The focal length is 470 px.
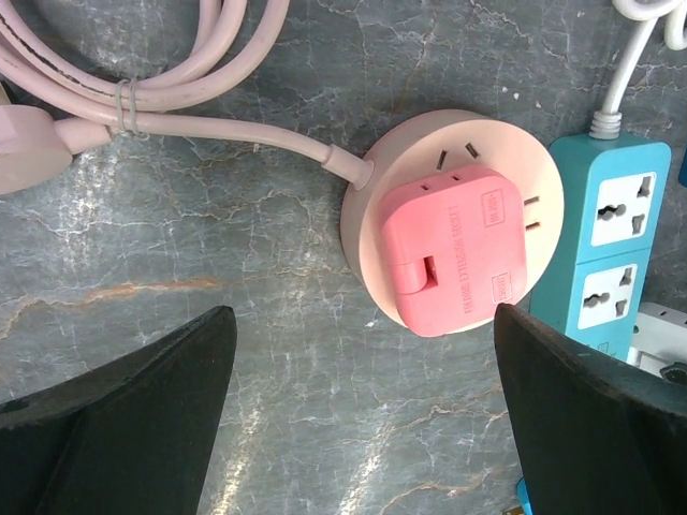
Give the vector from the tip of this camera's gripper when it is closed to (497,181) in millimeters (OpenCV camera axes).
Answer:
(52, -48, 23)

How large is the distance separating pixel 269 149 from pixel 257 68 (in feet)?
0.103

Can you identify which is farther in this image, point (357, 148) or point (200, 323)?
point (357, 148)

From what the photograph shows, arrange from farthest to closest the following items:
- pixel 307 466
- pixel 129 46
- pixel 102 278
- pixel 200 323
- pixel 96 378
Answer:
pixel 307 466 → pixel 102 278 → pixel 129 46 → pixel 200 323 → pixel 96 378

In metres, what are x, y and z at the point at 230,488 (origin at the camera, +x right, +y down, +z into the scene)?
(-0.063, 0.130, 0.262)

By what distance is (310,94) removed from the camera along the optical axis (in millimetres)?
189

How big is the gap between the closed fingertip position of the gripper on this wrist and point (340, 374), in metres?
0.111

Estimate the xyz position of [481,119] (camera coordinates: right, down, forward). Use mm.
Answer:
(55, -55, 183)

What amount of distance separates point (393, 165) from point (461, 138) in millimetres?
30

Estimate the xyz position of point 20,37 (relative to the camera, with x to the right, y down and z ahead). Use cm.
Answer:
(-9.7, -6.7, 14.5)

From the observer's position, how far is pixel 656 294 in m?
0.292

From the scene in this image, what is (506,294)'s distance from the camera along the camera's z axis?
0.635 feet

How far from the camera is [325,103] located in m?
0.192

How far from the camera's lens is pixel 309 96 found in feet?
0.620

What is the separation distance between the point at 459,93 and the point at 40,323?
0.205 metres

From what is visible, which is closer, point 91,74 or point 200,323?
point 200,323

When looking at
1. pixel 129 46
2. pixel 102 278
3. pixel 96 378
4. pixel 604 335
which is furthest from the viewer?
pixel 604 335

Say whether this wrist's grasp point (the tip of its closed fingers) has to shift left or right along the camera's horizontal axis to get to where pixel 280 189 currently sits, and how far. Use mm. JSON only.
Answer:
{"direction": "left", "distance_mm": 33}

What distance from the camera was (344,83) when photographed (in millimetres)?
190

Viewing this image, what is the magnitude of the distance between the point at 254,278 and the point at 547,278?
6.05 inches

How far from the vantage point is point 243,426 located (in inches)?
9.72

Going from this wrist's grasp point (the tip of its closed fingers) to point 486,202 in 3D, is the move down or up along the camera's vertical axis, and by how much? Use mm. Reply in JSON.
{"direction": "up", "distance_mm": 40}

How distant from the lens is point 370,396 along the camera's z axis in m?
0.262

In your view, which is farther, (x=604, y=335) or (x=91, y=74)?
(x=604, y=335)

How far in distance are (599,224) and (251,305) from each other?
17.1cm

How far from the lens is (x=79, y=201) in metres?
0.183
